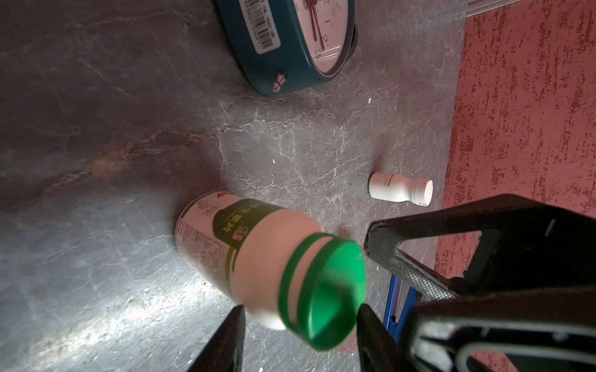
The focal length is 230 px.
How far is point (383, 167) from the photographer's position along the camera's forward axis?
0.35 metres

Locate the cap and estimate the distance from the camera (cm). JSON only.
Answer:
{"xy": [325, 291], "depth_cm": 8.2}

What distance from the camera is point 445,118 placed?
55.1 centimetres

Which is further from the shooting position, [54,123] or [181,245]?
[181,245]

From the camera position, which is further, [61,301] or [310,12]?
[310,12]

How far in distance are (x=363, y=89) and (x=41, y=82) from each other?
0.27 meters

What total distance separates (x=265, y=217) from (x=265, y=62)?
0.09m

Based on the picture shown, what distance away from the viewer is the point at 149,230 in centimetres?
13.5

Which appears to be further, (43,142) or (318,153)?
(318,153)

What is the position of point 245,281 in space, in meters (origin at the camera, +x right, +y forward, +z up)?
(-0.022, 0.096, -0.038)

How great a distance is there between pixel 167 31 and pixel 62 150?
78mm

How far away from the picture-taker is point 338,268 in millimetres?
87

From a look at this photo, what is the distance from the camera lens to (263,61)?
5.57 inches

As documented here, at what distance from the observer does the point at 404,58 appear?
353mm

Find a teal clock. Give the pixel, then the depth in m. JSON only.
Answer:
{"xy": [287, 38], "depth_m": 0.124}

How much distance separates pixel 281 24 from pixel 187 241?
4.79 inches

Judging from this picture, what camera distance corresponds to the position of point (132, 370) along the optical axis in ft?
0.45

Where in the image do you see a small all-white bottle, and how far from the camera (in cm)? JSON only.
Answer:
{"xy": [399, 191], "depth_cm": 29.0}

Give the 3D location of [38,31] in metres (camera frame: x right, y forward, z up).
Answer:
(-0.108, 0.098, 0.061)

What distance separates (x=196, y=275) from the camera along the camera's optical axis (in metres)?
0.16
